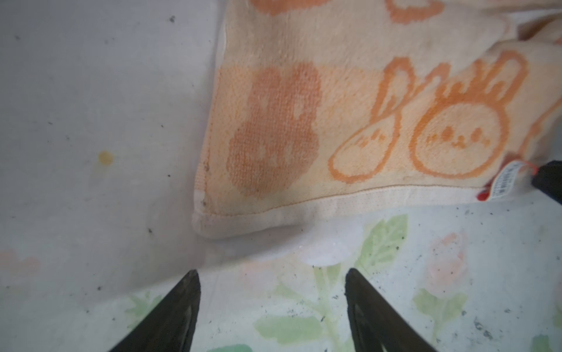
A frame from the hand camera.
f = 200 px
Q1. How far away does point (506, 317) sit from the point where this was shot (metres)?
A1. Looks like 0.170m.

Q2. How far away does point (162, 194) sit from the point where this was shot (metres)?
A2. Looks like 0.101m.

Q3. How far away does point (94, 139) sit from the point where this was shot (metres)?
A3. Looks like 0.092m.

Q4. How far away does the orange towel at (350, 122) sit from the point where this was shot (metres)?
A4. Looks like 0.101m.

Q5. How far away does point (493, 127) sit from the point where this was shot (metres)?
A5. Looks like 0.122m.

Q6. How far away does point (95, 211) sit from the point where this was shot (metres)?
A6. Looks like 0.095m.

